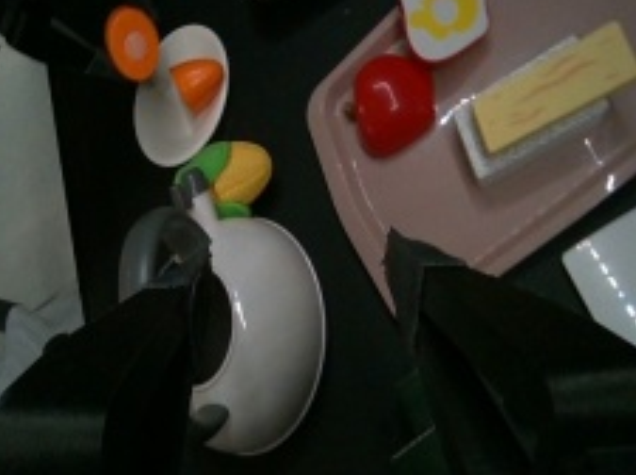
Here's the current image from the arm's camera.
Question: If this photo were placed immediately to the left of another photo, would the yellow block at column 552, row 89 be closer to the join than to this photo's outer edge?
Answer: Yes.

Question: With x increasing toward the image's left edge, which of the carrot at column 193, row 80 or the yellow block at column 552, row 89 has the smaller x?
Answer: The yellow block.

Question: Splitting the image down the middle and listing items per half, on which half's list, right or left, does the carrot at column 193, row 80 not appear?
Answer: Right.

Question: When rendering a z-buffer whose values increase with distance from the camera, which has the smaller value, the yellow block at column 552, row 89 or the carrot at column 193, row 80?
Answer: The yellow block.

